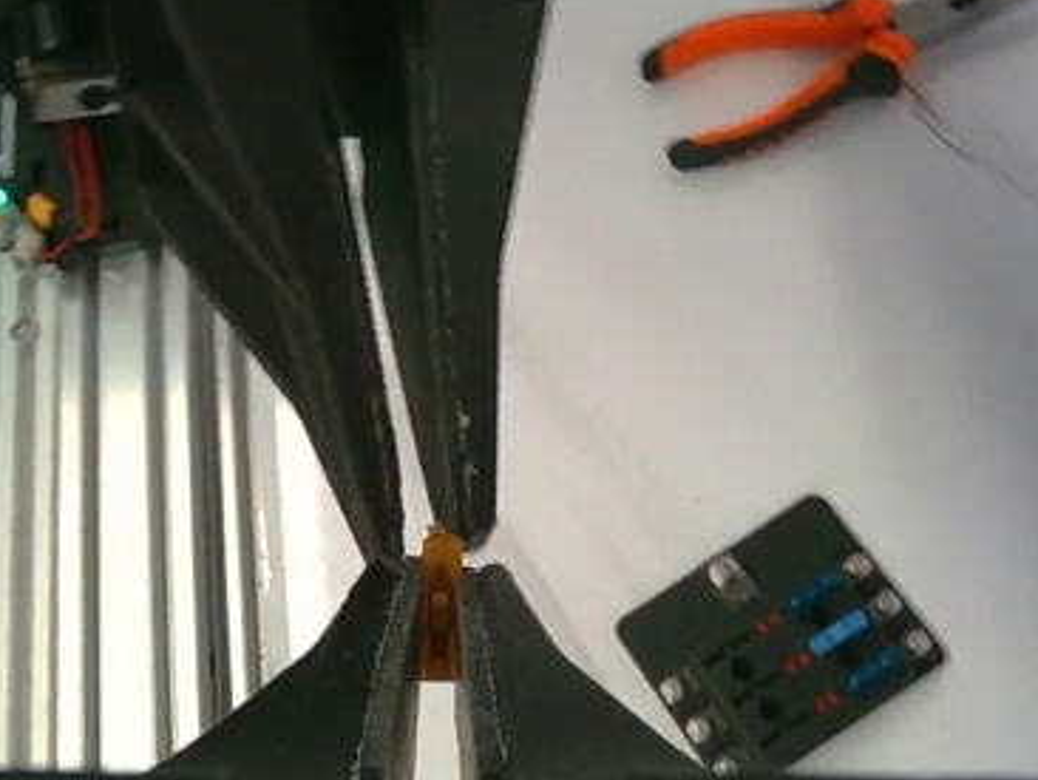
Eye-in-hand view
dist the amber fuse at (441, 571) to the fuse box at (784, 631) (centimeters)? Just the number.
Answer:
24.9
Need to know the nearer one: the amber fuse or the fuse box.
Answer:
amber fuse
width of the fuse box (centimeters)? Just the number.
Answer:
8.6
